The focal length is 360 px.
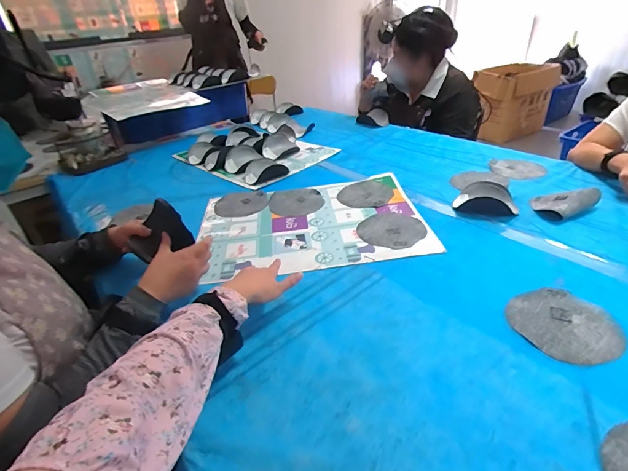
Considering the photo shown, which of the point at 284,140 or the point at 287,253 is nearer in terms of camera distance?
the point at 287,253

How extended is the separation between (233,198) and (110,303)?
50.3 centimetres

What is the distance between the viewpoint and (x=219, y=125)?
190.9cm

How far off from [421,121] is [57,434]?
1559mm

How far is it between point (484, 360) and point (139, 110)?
5.576 feet

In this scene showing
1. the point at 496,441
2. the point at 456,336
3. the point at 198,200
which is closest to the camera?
the point at 496,441

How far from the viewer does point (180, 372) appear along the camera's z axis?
379 mm

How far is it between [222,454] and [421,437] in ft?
0.78

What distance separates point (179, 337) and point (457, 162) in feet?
3.20

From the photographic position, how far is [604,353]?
1.616 ft

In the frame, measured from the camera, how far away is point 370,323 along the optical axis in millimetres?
575

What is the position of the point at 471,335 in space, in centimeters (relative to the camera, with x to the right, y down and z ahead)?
(23.7, 15.1, 54.0)

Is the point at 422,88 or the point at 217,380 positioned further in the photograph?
the point at 422,88

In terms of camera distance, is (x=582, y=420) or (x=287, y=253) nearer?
(x=582, y=420)

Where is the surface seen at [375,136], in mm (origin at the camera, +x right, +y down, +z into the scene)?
(235, -378, 1369)

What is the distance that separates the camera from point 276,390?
0.49m

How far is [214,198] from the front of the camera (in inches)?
41.55

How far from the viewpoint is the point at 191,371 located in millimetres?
391

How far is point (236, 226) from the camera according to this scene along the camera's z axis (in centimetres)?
89.0

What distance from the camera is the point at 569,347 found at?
50.5cm

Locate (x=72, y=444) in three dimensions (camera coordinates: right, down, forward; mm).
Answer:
(-178, 154, 263)

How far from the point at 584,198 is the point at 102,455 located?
961 mm

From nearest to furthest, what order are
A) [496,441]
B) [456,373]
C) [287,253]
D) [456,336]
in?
[496,441]
[456,373]
[456,336]
[287,253]
